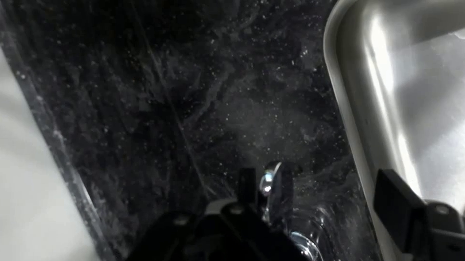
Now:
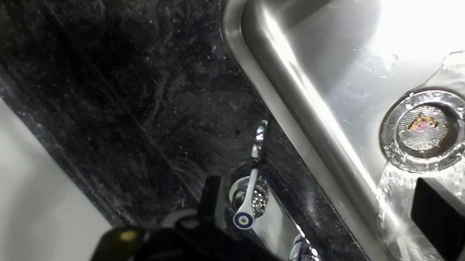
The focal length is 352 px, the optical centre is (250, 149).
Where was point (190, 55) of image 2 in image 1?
[270, 53]
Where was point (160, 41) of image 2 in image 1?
[236, 23]
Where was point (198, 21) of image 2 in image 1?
[295, 11]
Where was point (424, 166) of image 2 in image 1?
out of view
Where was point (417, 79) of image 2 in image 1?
out of view
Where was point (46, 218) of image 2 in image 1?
[4, 238]
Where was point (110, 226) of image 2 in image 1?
[97, 258]
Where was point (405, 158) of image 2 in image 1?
out of view
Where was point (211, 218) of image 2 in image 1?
on the gripper
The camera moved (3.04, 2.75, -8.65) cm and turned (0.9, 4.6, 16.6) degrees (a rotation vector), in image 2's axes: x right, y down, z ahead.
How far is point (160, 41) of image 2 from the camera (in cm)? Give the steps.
Match in image 1: (236, 23)
Lens distortion: small
With the camera's turn undone = (236, 23) rotated by (-0.9, -4.6, -16.6) degrees = (173, 41)
Disparity in x = 173 - 160 = 13 px
Pixels from centre = 173 - 250 = -77 px
Depth = (focal length * move right - pixels from centre * move ahead) / disparity = (352 * 3.04 - (-77) * (-8.65)) / 13 = (1070.08 - 666.05) / 13 = 404.03 / 13 = 31.1 cm
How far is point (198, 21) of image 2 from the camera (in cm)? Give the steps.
Match in image 1: (295, 11)
Lens distortion: small
With the camera's turn undone = (295, 11) rotated by (-0.9, -4.6, -16.6) degrees = (227, 15)
Disparity in x = 227 - 198 = 29 px
Pixels from centre = 227 - 250 = -23 px
Depth = (focal length * move right - pixels from centre * move ahead) / disparity = (352 * 3.04 - (-23) * (-8.65)) / 29 = (1070.08 - 198.95) / 29 = 871.13 / 29 = 30.0 cm
